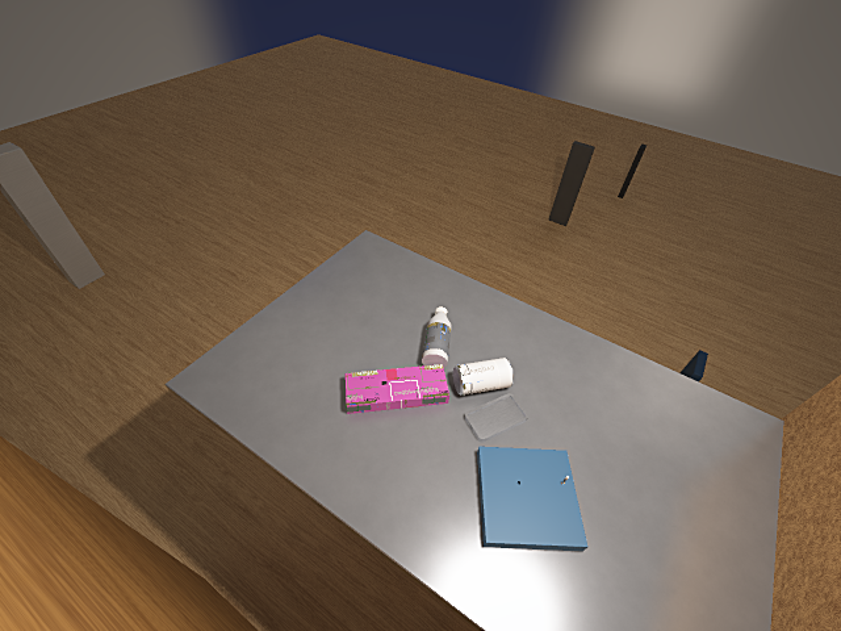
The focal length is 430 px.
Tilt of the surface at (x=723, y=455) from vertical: 90 deg
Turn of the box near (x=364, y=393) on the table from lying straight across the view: 8 deg
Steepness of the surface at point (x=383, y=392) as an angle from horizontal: 0 deg
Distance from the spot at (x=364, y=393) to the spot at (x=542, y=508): 0.41 metres
